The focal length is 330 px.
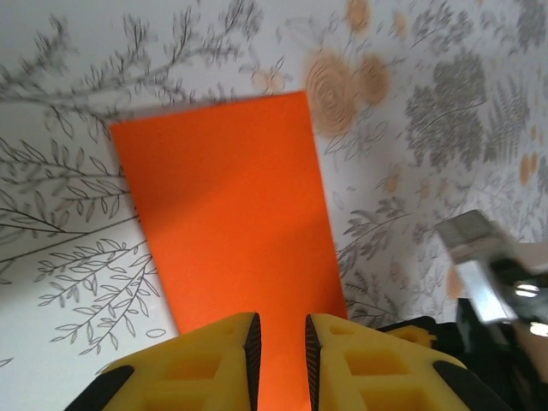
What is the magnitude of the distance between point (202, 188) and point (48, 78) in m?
0.062

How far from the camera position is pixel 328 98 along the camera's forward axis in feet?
0.594

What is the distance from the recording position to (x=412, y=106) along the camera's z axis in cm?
23.7

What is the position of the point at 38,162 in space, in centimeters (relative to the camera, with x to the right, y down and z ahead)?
(-7.3, -1.3, 10.1)

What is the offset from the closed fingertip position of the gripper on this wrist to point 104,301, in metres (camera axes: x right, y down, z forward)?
(-0.062, -0.001, 0.022)

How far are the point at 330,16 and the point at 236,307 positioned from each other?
0.157 meters

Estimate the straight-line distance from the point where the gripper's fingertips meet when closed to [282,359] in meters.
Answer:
0.089

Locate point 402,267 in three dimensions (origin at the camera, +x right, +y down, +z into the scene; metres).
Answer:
(0.092, 0.045, 0.242)

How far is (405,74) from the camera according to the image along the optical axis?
9.00 inches

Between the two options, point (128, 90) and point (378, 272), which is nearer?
point (128, 90)

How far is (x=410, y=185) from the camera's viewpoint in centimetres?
24.2

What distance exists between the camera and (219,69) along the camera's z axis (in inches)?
5.45

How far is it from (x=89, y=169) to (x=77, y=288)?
40mm

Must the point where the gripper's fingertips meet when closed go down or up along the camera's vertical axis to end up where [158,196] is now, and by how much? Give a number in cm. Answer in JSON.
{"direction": "up", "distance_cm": 3.8}

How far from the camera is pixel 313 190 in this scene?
0.581ft

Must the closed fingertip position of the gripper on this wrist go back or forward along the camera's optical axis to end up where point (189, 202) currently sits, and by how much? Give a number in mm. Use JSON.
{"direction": "forward", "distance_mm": 39}

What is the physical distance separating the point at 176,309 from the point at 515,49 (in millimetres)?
439

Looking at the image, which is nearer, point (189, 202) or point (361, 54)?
point (189, 202)

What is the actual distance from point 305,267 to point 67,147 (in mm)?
120

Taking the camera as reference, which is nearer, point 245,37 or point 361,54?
point 245,37

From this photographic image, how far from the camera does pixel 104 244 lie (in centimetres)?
11.5

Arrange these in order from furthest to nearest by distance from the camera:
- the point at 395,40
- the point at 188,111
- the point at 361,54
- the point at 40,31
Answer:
the point at 395,40
the point at 361,54
the point at 188,111
the point at 40,31

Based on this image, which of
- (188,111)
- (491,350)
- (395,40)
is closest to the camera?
(188,111)

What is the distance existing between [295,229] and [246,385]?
11.2 cm

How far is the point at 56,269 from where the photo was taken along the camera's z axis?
4.17 inches

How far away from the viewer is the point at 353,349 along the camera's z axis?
6.9 centimetres

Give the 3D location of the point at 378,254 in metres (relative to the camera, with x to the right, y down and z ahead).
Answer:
(0.068, 0.032, 0.221)
